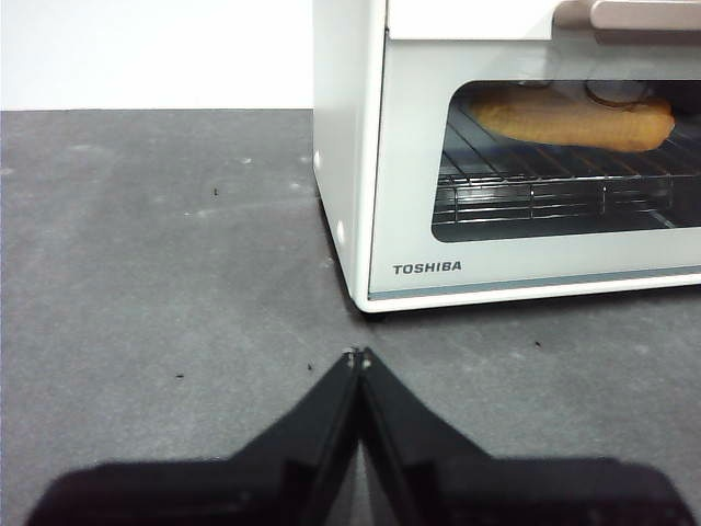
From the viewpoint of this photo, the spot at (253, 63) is 64 cm away.
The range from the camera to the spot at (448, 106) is 23 cm.
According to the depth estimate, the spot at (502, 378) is 28 cm from the camera.
